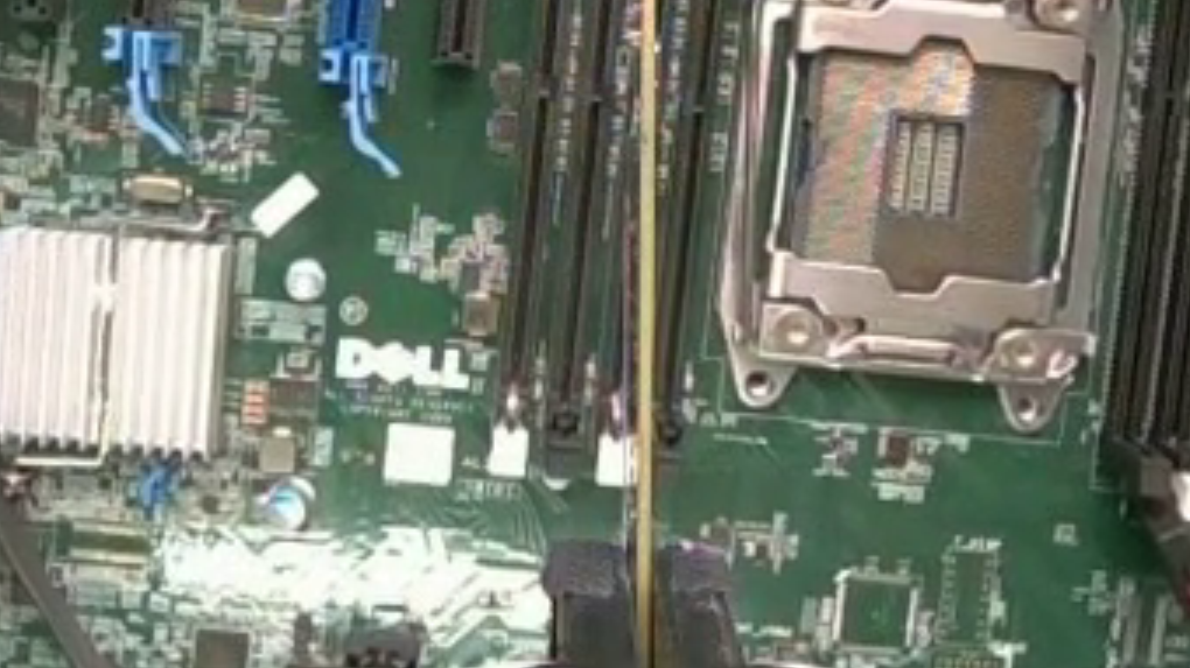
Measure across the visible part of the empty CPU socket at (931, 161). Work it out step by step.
Physical size ≈ 7.6 cm
Opposite edges: (740, 144), (1105, 178)
Size in pixels = √((1105 − 740)² + (178 − 144)²) = 367 px
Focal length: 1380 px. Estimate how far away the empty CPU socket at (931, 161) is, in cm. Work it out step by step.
Distance from the camera = focal length × physical size ÷ size in pixels = 1380 × 7.6 ÷ 367 = 28.6 cm
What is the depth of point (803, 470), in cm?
28.3
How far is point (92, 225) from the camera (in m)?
0.274
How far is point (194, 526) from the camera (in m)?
0.277
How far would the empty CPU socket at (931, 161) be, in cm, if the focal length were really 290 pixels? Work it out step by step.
Distance from the camera = focal length × physical size ÷ size in pixels = 290 × 7.6 ÷ 367 = 6.0 cm
